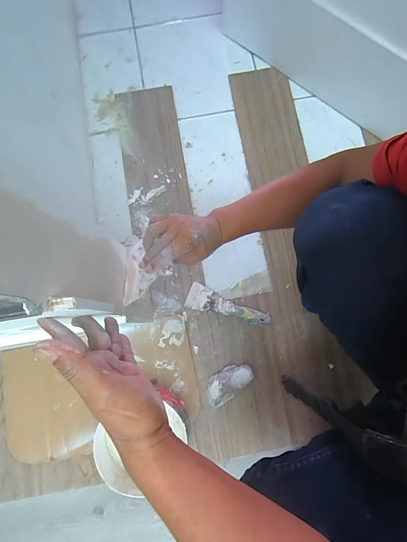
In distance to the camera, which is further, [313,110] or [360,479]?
[313,110]

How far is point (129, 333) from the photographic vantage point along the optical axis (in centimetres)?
63.5

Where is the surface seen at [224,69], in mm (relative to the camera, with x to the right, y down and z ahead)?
(56, -530, 744)

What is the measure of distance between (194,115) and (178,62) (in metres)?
0.151

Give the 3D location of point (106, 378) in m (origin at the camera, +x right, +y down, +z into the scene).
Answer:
(-0.077, 0.086, 0.225)

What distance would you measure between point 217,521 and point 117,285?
334mm

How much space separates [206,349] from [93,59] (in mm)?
797

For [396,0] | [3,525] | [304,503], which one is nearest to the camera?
[304,503]

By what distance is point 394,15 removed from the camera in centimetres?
47.7

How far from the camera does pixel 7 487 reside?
0.582 meters

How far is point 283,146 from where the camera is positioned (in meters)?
0.695

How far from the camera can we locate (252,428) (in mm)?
588

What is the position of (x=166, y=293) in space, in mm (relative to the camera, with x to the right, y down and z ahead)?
(-83, 53, 647)

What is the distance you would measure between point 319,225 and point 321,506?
0.935ft

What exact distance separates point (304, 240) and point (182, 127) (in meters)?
0.551

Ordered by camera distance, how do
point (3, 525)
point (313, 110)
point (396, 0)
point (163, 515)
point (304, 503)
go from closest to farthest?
point (163, 515), point (304, 503), point (396, 0), point (3, 525), point (313, 110)

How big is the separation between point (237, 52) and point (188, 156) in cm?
31.8

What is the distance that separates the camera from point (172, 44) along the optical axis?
75.0 centimetres

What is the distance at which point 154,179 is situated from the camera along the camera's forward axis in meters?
0.699

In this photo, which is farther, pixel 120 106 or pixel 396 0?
pixel 120 106

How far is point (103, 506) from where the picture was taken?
22.25 inches

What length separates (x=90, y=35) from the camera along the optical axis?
30.33 inches

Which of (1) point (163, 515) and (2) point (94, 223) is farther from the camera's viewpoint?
(2) point (94, 223)
